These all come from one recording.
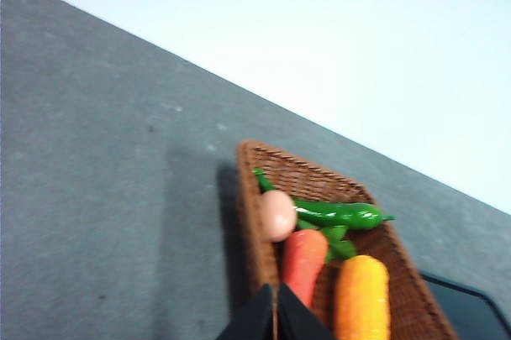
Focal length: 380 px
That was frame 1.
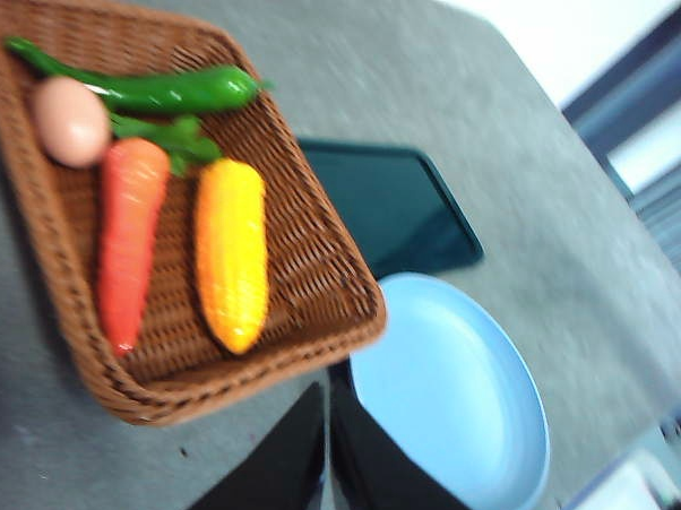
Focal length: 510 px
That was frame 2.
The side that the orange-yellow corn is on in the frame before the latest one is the right.
